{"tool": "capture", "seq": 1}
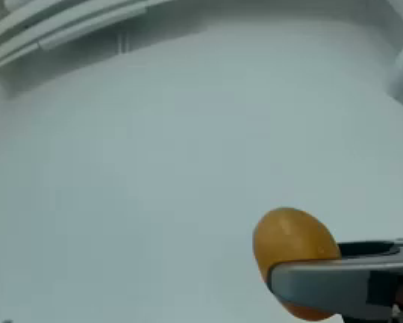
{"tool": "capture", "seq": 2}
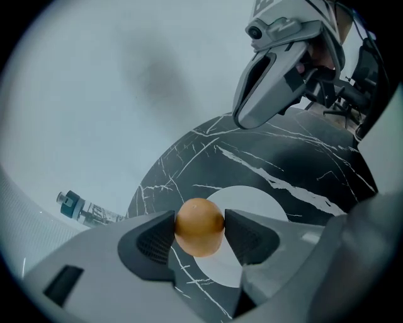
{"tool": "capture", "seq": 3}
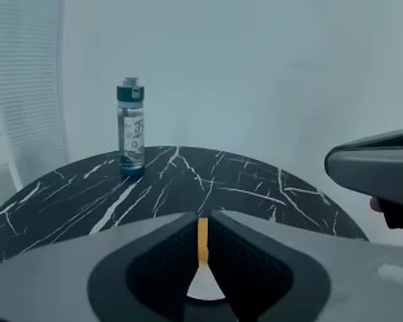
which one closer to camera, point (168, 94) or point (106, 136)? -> point (168, 94)
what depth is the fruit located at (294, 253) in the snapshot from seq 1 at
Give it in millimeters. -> 151 mm
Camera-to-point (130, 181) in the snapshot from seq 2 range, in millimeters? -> 552 mm
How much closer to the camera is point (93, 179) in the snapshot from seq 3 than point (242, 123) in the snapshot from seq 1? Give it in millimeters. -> 732 mm
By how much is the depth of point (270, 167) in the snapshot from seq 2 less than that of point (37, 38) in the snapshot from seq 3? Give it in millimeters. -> 522 mm
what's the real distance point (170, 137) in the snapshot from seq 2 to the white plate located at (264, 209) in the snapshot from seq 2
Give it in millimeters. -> 503 mm
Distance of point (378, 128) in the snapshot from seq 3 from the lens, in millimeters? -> 484 mm
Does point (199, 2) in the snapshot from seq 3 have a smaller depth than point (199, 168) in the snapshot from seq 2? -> no
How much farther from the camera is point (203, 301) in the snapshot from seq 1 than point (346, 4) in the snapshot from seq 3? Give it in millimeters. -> 473 mm
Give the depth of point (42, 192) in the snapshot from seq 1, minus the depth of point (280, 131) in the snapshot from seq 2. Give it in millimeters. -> 948 mm
